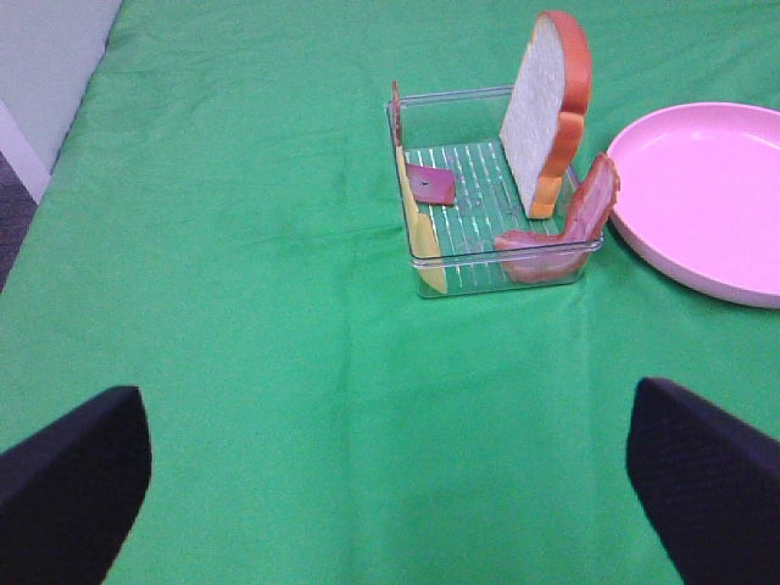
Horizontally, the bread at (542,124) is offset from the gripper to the right.
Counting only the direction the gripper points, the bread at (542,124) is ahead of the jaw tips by 0.35 meters.
